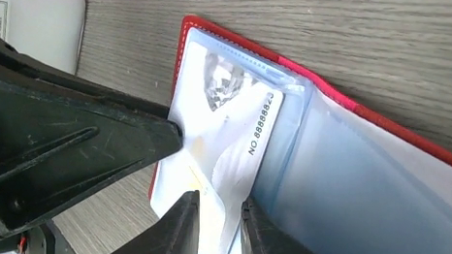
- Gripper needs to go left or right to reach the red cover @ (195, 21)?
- left
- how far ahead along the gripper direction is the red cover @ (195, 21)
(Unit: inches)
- about 3.1 in
